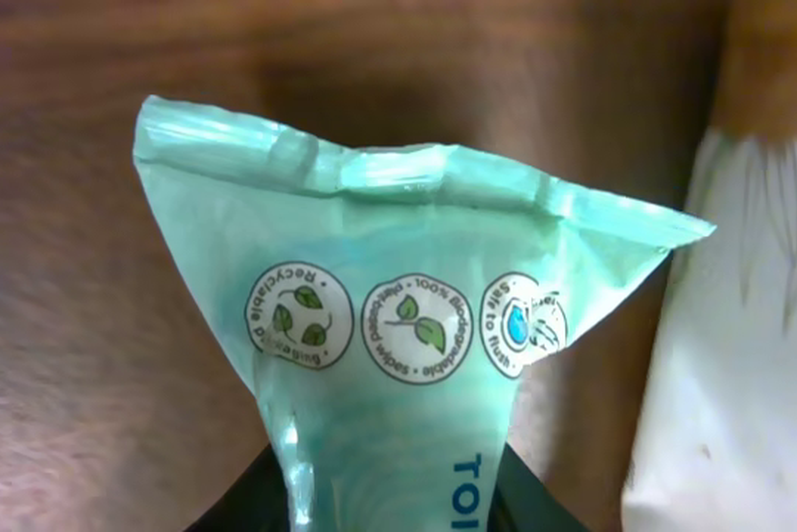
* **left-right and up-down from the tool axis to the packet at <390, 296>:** 0 cm to the right, 4 cm up.
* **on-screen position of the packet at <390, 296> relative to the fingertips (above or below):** Above.
